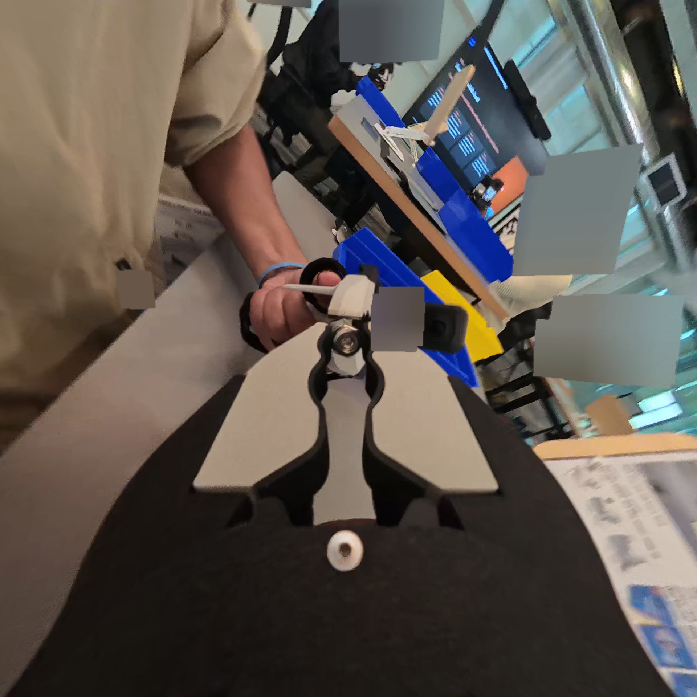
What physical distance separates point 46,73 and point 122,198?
9.4 cm

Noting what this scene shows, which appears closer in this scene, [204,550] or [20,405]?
[204,550]

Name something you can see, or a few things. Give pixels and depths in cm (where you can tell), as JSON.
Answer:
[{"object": "nut", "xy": [345, 343], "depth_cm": 13.4}, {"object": "yellow bin", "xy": [473, 324]}, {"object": "dark screen", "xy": [479, 124], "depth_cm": 317.4}]

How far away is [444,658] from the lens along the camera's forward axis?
3.9 cm

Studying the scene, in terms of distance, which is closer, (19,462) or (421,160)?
(19,462)

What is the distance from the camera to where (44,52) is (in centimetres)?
14.7

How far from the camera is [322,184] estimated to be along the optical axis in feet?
8.622

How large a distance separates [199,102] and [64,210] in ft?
0.568

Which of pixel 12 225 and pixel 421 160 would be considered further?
pixel 421 160

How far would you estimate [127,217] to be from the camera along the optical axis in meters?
0.254

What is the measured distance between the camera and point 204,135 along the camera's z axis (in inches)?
11.96

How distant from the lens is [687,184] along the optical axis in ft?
13.069

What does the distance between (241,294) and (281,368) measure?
0.985 feet

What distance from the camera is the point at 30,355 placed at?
0.222 m

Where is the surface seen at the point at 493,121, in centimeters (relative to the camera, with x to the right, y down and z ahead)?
(155.9, -244.4, 315.2)

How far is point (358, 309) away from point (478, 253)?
3.067 ft

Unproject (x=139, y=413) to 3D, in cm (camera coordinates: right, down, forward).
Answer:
(-16.0, 5.0, 22.4)

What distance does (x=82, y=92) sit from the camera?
6.90 inches
